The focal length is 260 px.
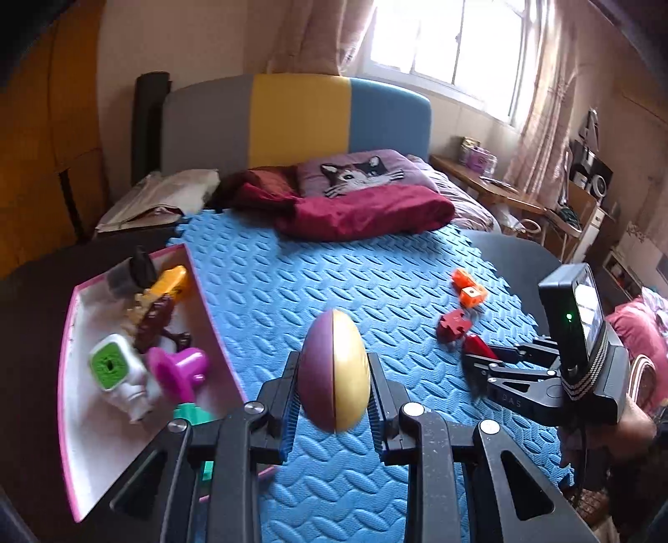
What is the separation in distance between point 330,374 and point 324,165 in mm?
850

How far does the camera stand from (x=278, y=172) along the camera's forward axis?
82.2 cm

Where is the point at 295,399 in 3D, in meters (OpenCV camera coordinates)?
(-0.014, 0.041, 0.092)

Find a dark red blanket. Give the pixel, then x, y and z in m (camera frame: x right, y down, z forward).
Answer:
(363, 213), at (0.052, -0.128, 0.406)

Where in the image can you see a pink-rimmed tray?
(67, 376)

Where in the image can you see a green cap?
[115, 376]

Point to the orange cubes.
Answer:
[470,288]

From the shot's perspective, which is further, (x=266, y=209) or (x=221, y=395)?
(x=266, y=209)

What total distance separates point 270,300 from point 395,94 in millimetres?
1014

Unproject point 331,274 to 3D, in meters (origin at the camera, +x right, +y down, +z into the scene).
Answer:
(-0.001, -0.022, 0.334)

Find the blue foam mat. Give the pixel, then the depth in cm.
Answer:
(334, 272), 33.8 cm

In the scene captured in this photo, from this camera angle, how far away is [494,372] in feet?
0.63

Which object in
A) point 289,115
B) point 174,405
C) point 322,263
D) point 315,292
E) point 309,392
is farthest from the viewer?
point 289,115

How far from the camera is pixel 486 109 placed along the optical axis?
108.6 cm

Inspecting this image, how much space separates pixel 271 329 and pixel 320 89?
36.81 inches

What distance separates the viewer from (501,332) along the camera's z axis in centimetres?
29.1

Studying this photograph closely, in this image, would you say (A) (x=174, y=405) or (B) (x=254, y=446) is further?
(A) (x=174, y=405)

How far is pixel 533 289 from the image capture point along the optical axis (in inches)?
15.41

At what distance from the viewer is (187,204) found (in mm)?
516

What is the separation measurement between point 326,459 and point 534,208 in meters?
1.38

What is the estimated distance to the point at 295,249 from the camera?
0.37 meters

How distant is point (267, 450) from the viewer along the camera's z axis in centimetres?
6.3
